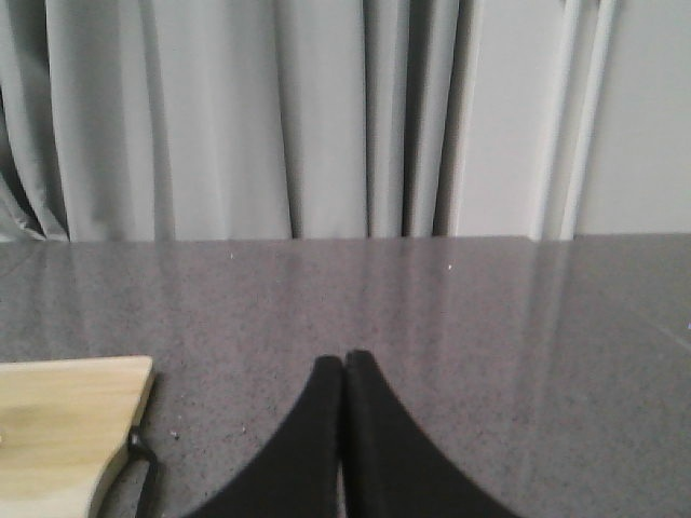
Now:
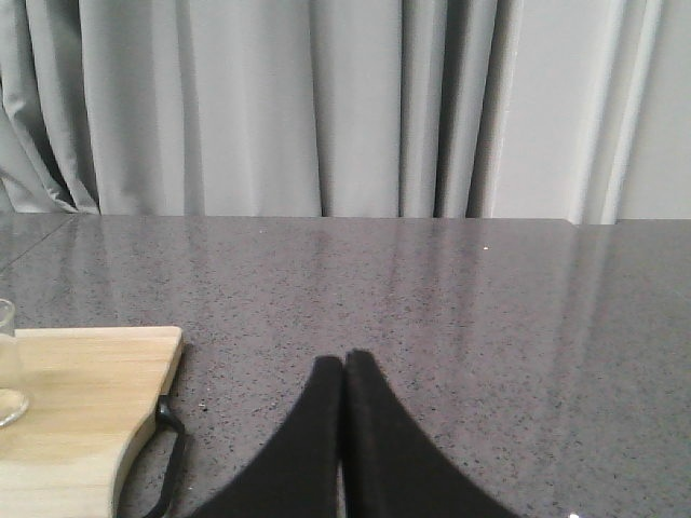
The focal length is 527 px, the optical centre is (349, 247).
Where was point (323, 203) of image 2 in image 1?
[293, 224]
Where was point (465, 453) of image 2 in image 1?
hidden
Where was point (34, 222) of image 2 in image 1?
[2, 252]
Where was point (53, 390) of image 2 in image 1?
[25, 424]
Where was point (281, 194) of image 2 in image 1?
[251, 218]
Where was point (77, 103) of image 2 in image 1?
[44, 133]
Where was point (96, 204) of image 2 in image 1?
[66, 232]
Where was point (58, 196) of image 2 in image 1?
[27, 225]
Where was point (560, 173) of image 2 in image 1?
[520, 191]
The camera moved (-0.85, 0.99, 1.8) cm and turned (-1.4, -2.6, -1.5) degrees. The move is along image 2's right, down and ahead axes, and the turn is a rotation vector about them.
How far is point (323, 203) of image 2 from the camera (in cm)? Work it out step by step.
Match in image 1: (293, 224)
Lens distortion: small
With the camera's turn undone = (293, 224) rotated by (1.4, 2.6, 1.5) degrees = (318, 210)
Disparity in y = 210 - 203 = 7 px, too small to triangulate
Depth by eye ~ 74.6 cm
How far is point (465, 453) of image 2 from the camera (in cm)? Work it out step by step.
Match in image 1: hidden, so can't triangulate
Depth by eye ~ 31.2 cm
